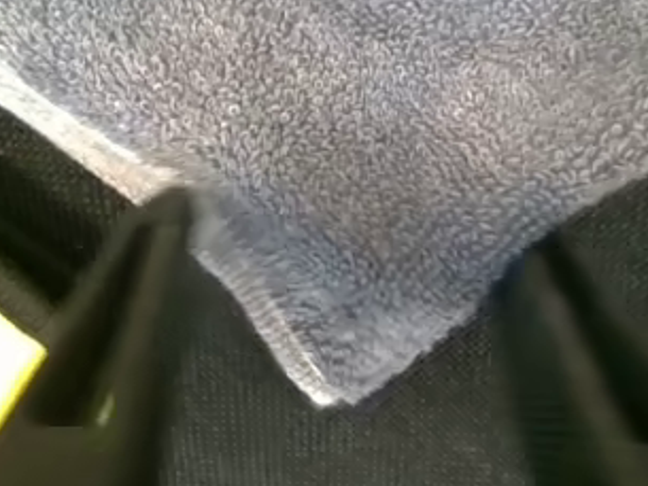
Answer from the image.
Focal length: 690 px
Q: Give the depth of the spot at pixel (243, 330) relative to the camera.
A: 12.6 cm
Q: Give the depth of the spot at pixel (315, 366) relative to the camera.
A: 12.6 cm
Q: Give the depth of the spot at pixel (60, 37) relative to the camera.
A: 11.1 cm
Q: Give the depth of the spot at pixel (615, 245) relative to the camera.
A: 12.0 cm
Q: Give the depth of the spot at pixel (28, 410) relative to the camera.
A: 8.2 cm
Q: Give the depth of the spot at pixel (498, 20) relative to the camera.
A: 10.9 cm
